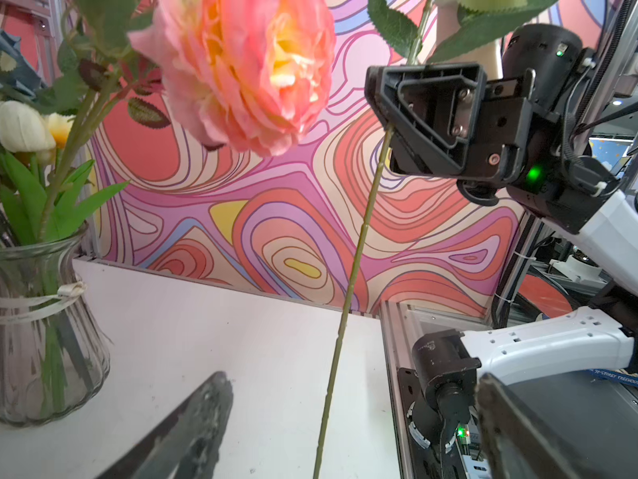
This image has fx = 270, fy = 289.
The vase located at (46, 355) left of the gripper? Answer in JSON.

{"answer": true}

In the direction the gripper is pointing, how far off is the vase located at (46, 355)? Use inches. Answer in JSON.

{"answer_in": 6}

